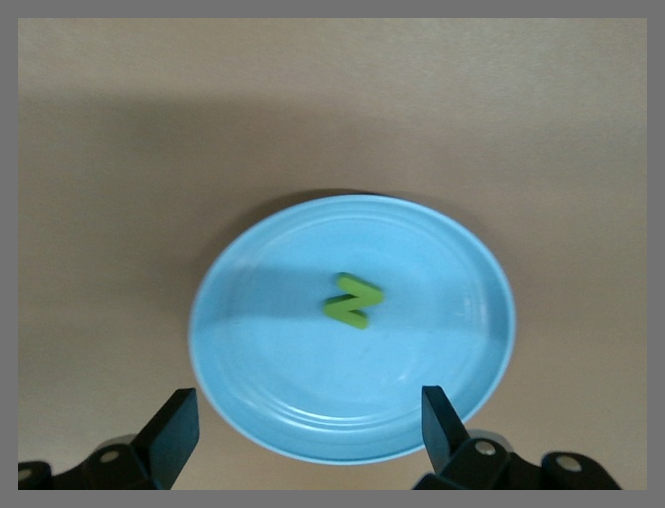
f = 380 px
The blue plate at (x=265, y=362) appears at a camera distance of 25.8 cm.
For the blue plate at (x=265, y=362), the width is 19.4 cm.
